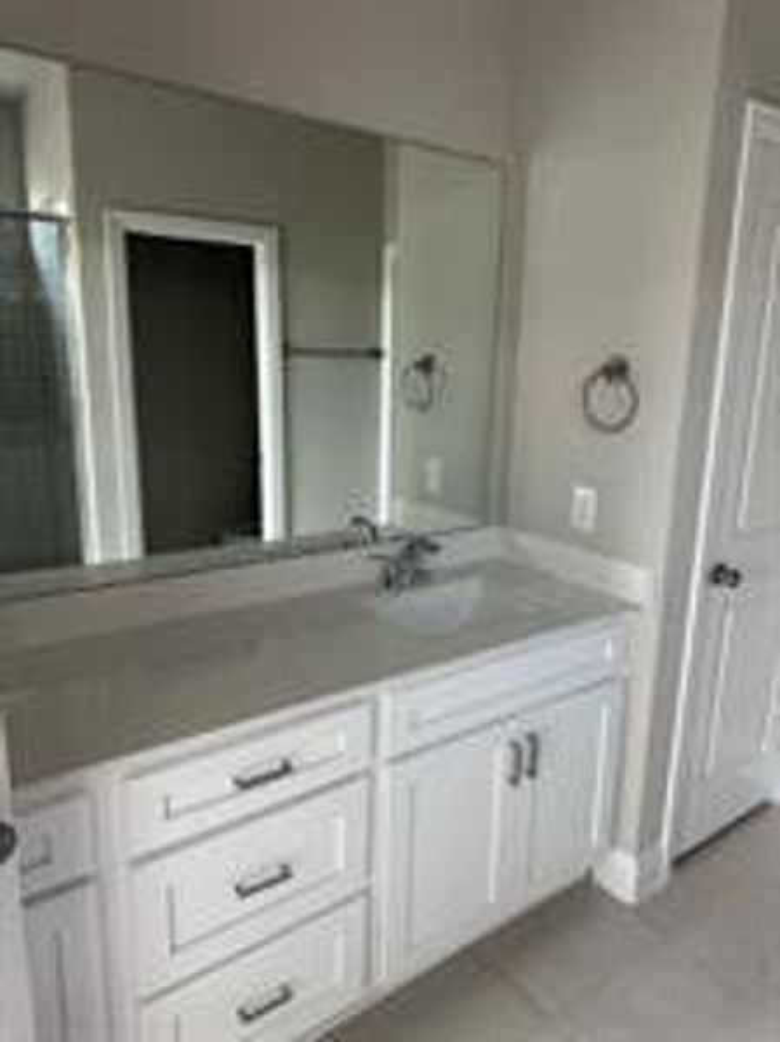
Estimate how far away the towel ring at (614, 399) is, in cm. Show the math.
Endpoints: (612, 354), (612, 434)
Actual size ≈ 20.9 cm
Apparent size = 434 - 354 = 80 px
Focal length ≈ 800 px
Depth = focal length × actual size / apparent size = 800 × 20.9 / 80 = 209.0 cm
